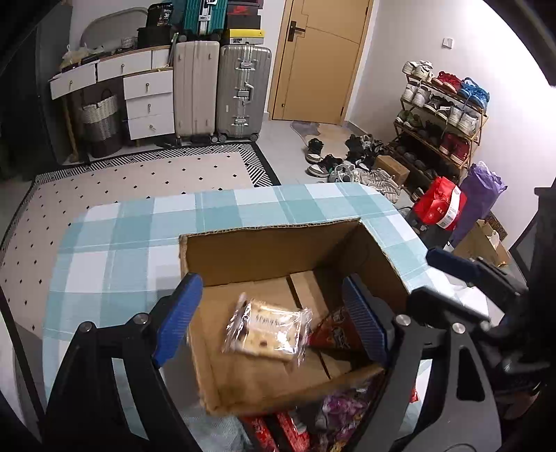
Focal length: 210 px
Operator: How far does the spot at column 157, row 59 lie from the point of view of this shot?
Robot: 941 millimetres.
Operator: How far off is the spot at column 397, row 219 from whoever took this picture?
Robot: 434 millimetres.
Operator: Say whether the spot at column 222, row 369 sits closer to the lens than the spot at column 152, row 341 does.
Robot: Nope.
Operator: Need the camera-distance difference: the spot at column 300, row 213 minus the spot at column 107, row 301.
Robot: 188 millimetres.
Operator: What distance separates the spot at column 426, row 226 from the camera?
Robot: 821 millimetres.
